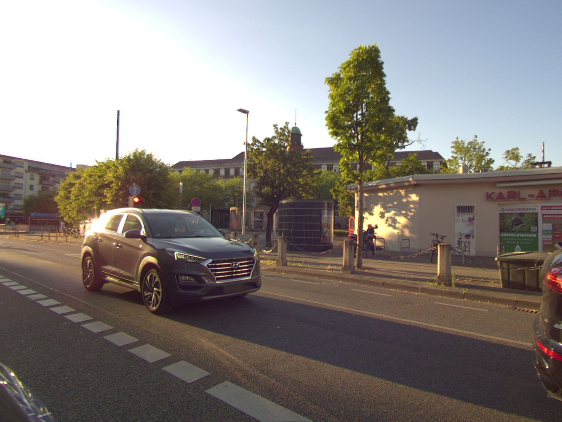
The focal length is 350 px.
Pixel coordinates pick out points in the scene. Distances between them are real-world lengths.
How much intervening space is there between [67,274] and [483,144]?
3404 cm

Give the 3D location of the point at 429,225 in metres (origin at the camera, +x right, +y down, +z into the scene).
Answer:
(7.67, 0.74, 17.88)

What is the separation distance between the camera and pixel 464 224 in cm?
1715

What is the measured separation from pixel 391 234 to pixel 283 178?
23.9ft

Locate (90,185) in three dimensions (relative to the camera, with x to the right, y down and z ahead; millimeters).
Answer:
(-17675, -2301, 33228)

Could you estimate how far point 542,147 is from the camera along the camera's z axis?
1453 inches

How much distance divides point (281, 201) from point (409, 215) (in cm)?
809

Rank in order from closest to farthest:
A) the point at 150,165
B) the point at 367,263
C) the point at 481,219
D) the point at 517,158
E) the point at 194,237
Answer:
the point at 194,237
the point at 367,263
the point at 481,219
the point at 150,165
the point at 517,158

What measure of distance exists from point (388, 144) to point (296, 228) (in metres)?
7.89

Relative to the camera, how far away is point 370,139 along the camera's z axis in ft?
34.9

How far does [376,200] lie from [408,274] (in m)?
11.0

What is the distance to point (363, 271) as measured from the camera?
35.8ft

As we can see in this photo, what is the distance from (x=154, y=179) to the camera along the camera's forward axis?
94.3ft

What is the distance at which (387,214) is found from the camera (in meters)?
20.1

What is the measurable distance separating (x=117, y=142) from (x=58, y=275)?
24.1 metres

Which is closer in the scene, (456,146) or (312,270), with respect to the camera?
(312,270)

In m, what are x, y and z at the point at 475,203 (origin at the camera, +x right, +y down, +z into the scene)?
(9.62, -0.39, 16.97)

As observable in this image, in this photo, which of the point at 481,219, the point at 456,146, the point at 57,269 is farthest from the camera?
the point at 456,146

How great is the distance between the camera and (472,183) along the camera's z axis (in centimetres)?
1705

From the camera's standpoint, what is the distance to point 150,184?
2890 cm

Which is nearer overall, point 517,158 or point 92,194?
point 92,194

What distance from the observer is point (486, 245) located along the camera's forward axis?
1665cm

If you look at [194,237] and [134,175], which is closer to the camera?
[194,237]
